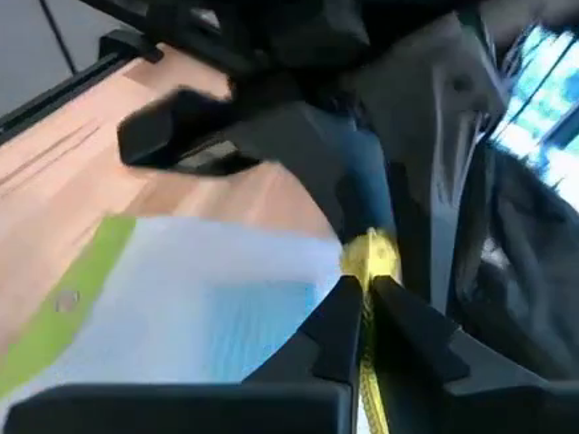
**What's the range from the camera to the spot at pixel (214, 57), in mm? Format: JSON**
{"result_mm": 521}

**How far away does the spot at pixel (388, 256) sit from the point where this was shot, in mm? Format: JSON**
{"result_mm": 120}

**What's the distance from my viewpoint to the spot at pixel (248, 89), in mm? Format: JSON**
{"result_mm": 143}

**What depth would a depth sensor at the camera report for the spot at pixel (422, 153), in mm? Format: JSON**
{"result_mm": 115}

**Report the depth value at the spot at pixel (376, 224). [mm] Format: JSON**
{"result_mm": 126}

